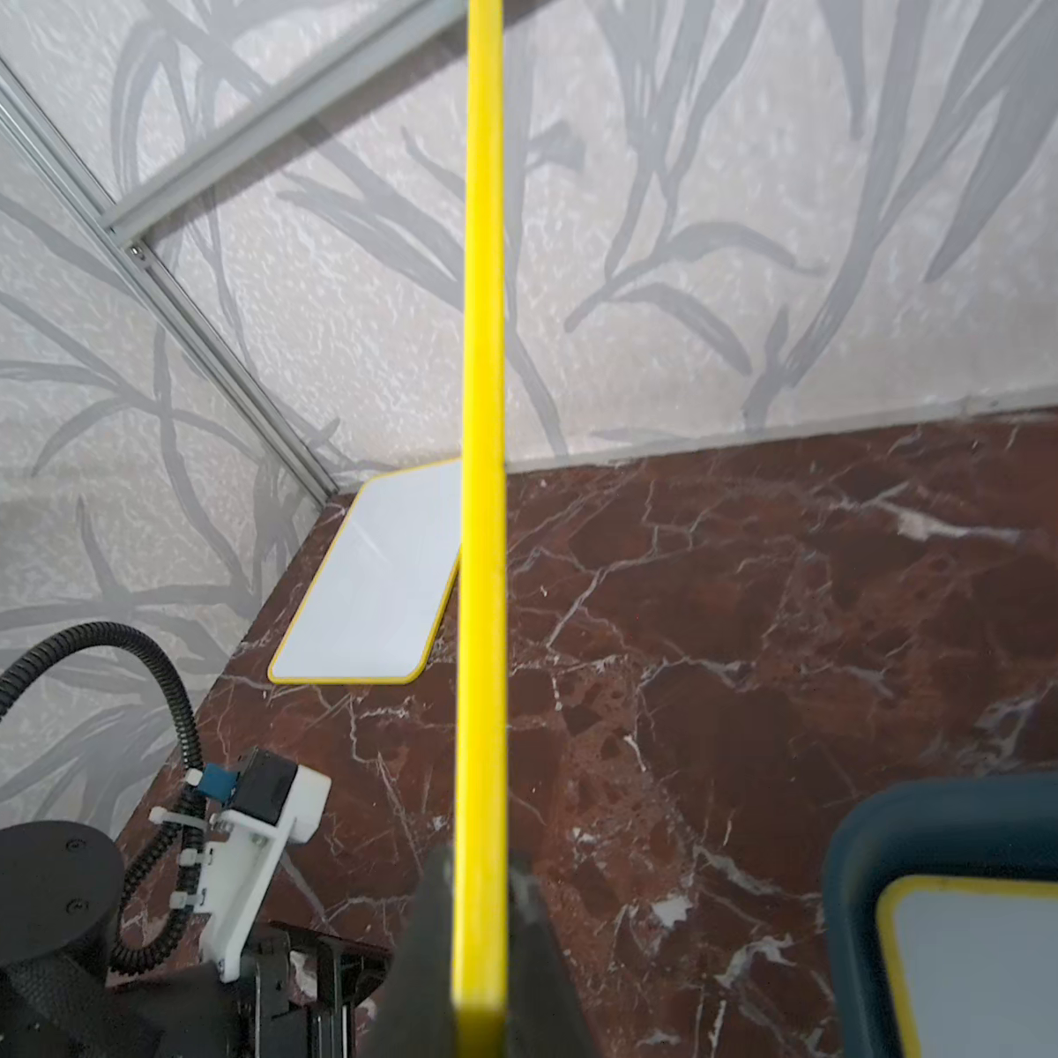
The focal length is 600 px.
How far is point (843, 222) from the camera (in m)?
0.430
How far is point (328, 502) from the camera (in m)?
0.849
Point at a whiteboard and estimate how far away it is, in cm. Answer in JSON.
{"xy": [364, 626], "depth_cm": 62.7}
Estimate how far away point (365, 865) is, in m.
0.449
